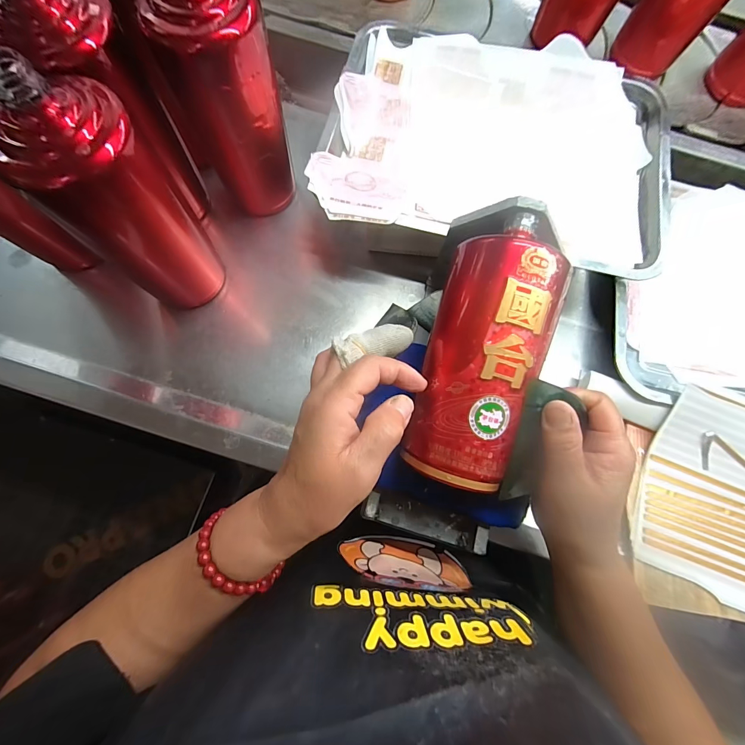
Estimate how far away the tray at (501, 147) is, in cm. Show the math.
Opposite edges: (309, 156), (666, 227)
True span ≈ 37.7 cm
Apparent span = √((666 − 309)² + (227 − 156)²) = 364 px
Focal length ≈ 340 px
Depth = focal length × true span / apparent span = 340 × 37.7 / 364 = 35.2 cm
